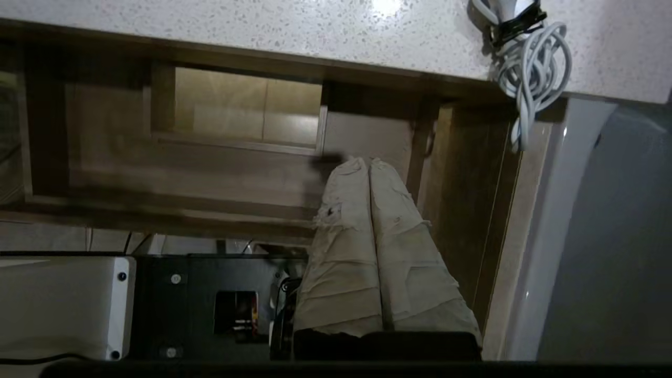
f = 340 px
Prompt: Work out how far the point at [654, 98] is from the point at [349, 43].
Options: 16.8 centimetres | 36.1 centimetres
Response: 36.1 centimetres

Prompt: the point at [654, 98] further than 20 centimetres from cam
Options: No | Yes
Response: Yes

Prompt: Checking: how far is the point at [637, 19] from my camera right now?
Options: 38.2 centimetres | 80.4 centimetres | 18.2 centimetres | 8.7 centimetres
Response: 38.2 centimetres

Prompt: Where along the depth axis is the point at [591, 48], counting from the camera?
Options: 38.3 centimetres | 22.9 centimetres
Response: 38.3 centimetres

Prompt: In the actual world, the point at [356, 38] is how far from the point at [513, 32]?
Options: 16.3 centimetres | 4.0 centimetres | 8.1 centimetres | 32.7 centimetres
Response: 16.3 centimetres

